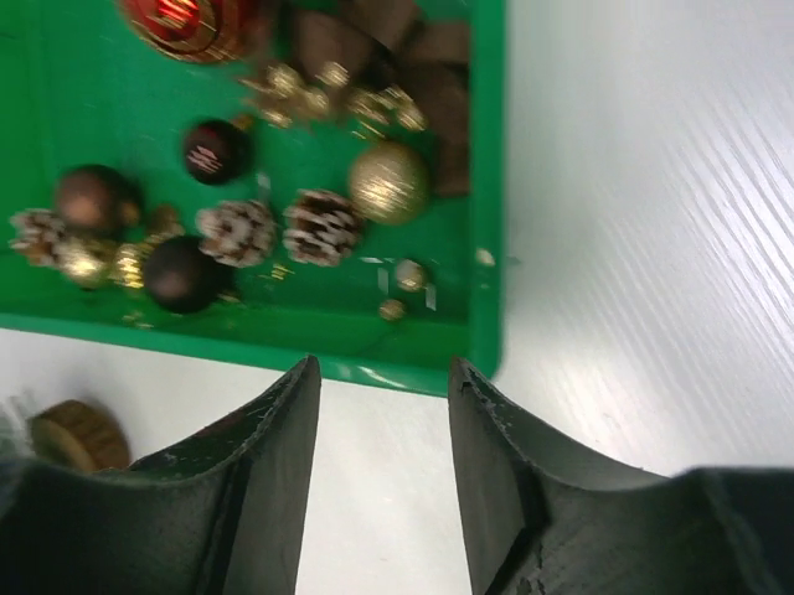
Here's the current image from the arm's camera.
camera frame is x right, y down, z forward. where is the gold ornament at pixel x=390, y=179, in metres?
-0.003, -0.054, 0.213
